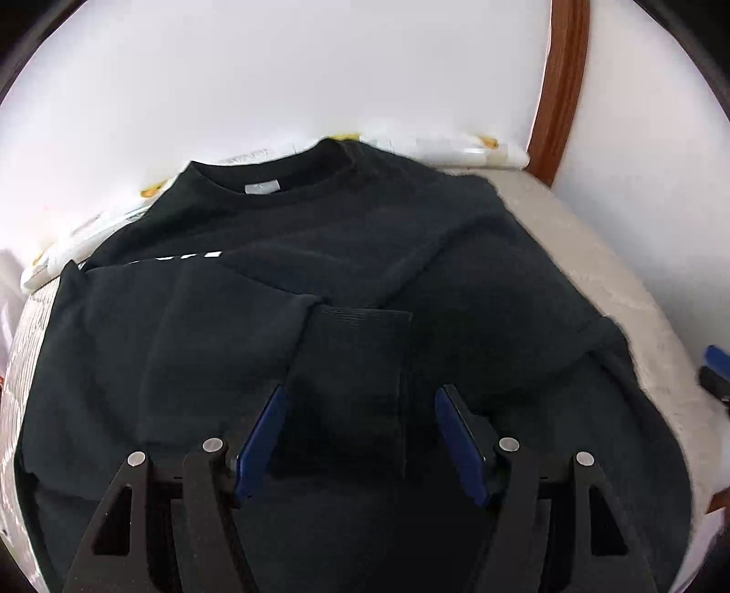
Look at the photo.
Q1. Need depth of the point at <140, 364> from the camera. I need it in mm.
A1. It's 140 mm away.

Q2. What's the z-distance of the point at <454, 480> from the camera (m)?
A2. The point at <454, 480> sits about 0.113 m away.

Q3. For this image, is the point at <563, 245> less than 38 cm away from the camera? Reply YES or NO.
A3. YES

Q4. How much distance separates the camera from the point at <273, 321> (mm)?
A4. That's 153 mm.

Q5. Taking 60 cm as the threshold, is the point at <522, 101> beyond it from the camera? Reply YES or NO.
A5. NO

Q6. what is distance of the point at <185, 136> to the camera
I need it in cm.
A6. About 23.6 cm.

